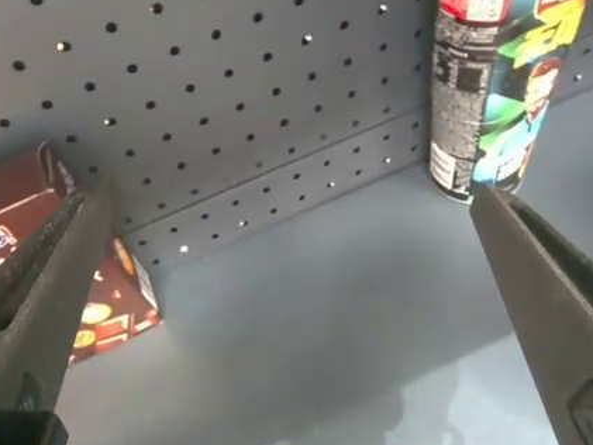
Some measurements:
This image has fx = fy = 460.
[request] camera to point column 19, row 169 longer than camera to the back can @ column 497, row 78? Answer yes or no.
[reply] No.
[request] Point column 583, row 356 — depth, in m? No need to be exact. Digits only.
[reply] 0.09
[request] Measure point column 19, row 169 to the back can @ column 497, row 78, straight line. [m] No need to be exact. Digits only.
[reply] 0.27
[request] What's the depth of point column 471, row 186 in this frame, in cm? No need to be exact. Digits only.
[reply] 34
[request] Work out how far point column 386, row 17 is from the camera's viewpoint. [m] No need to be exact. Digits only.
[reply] 0.29
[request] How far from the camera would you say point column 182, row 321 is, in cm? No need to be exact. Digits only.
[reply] 33
